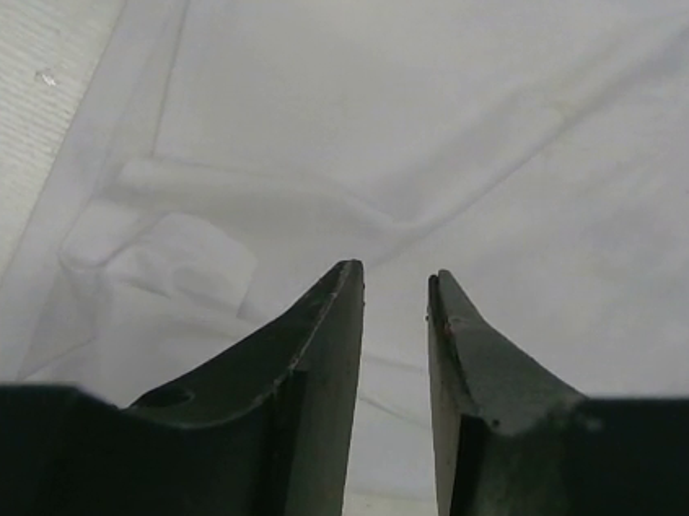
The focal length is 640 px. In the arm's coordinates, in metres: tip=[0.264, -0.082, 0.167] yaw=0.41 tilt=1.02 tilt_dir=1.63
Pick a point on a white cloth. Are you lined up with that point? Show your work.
White cloth: at (424, 83)
Where the gripper would land, going straight down: (237, 254)
Gap right in the picture ≈ 0.091 m
Gap up in the picture ≈ 0.086 m
Picture right, in the arm's axes = (cos(yaw), sin(yaw)) = (cos(0.41), sin(0.41)) = (0.917, 0.399)
Picture up, in the arm's axes = (-sin(yaw), cos(yaw)) = (-0.399, 0.917)
Move = gap right · picture right + gap up · picture up = 0.091 · (0.917, 0.399) + 0.086 · (-0.399, 0.917) = (0.049, 0.115) m
New position = tip + move = (0.264, -0.082) + (0.049, 0.115) = (0.313, 0.033) m
Distance to move = √(0.049² + 0.115²) = 0.125 m
Lined up (within 0.02 m)? 0.125 ≥ 0.02, so no
